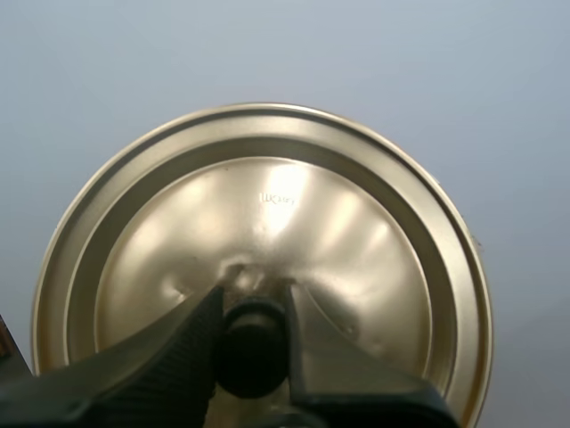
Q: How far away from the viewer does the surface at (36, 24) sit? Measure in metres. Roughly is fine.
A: 0.39 m or so.
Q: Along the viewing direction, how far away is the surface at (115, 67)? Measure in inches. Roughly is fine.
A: It's 16 in away.
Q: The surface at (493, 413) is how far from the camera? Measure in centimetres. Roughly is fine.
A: I'd estimate 53 cm.
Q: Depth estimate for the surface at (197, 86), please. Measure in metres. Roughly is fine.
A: Roughly 0.40 m from the viewpoint.
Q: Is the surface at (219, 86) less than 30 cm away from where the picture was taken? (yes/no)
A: No.
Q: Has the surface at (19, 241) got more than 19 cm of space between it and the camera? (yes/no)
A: Yes.
